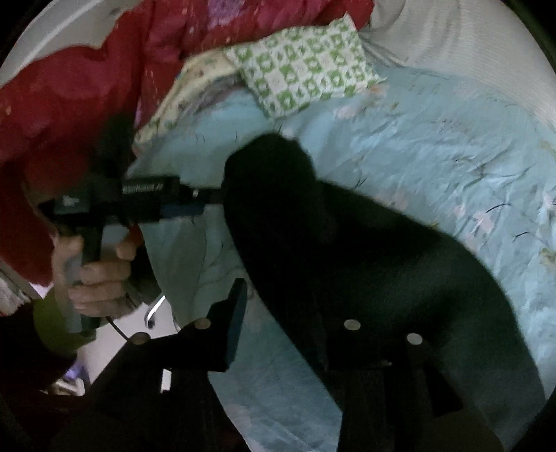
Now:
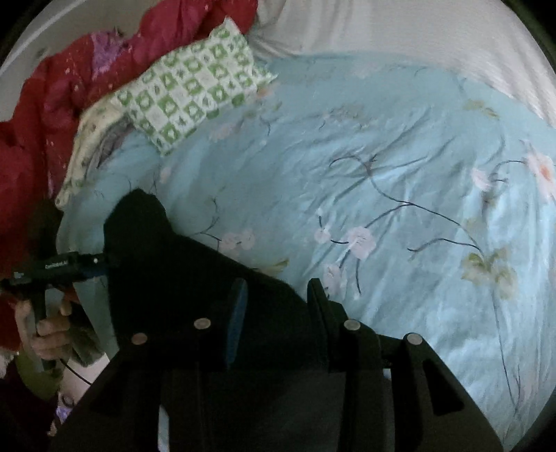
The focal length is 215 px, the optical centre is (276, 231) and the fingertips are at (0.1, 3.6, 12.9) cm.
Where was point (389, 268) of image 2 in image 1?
[503, 244]
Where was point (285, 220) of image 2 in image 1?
[430, 194]
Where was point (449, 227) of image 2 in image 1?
[532, 226]
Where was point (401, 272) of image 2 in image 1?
[510, 249]
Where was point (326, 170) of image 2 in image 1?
[453, 165]
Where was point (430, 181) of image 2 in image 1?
[520, 192]
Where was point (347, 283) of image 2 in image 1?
[480, 248]
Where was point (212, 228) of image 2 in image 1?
[360, 187]
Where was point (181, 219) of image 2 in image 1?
[320, 173]
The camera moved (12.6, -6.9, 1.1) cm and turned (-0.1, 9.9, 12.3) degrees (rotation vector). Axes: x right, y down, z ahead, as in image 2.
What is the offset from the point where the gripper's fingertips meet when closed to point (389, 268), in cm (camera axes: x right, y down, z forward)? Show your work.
In image 1: (503, 244)
Lens distortion: too large to triangulate
Estimated depth ≈ 16.1 cm
Right of the camera ≈ 9.5 cm
Down from the camera ≈ 3.2 cm
Offset = (right, down, depth) − fingertips = (9.5, 3.2, 16.1) − (0.1, 3.6, 12.9) = (9.4, -0.4, 3.2) cm
Would the fingertips close on that exact spot? no
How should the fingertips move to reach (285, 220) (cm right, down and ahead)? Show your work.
In image 1: (430, 194)
Lens distortion: too large to triangulate
Estimated depth ≈ 23.2 cm
Right of the camera = (x − centre x) × depth ÷ focal length = (285 − 276) × 23.2 ÷ 215 = 1.0 cm
Down from the camera = (y − centre y) × depth ÷ focal length = (220 − 231) × 23.2 ÷ 215 = -1.2 cm
Offset = (right, down, depth) − fingertips = (1.0, -1.2, 23.2) − (0.1, 3.6, 12.9) = (0.9, -4.8, 10.3) cm
Would the fingertips close on that exact spot? no
